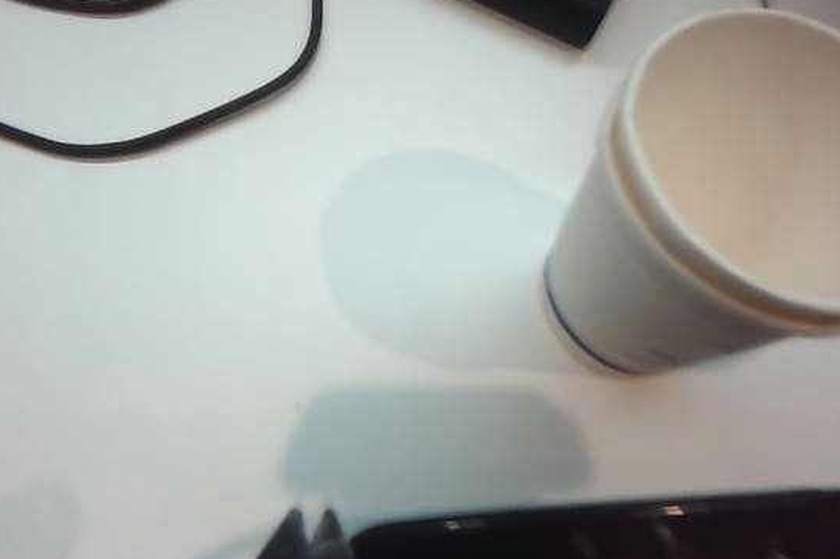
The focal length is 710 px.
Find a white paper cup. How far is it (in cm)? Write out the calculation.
Pixel: (731, 111)
Endpoints: (706, 17), (706, 358)
Size in the image = 358 - 17 = 341 px
Real size ≈ 8.3 cm
Depth = focal length · real size / size in the image = 710 · 8.3 / 341 = 17.3 cm
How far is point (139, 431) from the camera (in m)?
0.203
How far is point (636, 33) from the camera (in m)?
0.282
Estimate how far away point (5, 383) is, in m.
0.204
